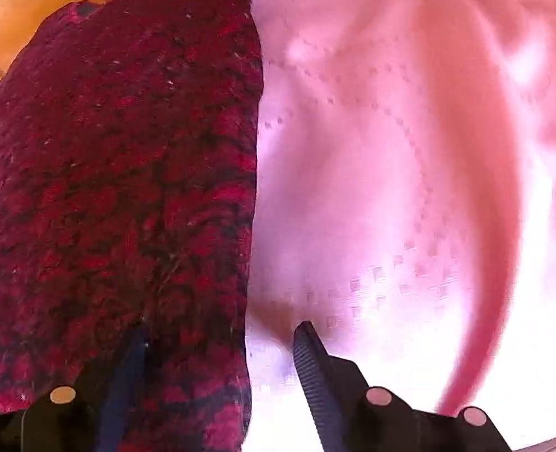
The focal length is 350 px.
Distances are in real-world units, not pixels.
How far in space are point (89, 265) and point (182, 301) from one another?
4.7cm

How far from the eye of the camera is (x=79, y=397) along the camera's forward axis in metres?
0.064

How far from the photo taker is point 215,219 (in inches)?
4.98

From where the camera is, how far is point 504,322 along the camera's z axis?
0.108 metres

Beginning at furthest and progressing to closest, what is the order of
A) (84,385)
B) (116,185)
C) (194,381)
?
(116,185), (194,381), (84,385)

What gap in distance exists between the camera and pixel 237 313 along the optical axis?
11.4cm

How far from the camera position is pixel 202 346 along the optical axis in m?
0.106

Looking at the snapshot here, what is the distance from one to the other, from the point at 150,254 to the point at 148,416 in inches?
2.41

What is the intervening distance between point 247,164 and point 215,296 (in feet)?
0.181

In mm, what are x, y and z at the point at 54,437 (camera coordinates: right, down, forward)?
(-45, 44, 50)

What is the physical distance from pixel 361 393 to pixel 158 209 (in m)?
0.099

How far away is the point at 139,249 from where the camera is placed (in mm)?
126

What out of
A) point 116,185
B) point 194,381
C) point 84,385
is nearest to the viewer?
point 84,385

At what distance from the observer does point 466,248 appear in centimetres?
12.2

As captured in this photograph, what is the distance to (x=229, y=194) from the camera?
131 millimetres

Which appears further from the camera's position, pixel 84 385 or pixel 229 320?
pixel 229 320

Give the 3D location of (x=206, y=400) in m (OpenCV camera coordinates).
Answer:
(-0.021, 0.056, 0.098)

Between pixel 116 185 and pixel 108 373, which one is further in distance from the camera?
pixel 116 185

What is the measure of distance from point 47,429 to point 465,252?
5.71 inches

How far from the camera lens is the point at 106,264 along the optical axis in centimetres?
12.5

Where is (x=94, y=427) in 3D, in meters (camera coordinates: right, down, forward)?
(-0.040, 0.045, 0.059)
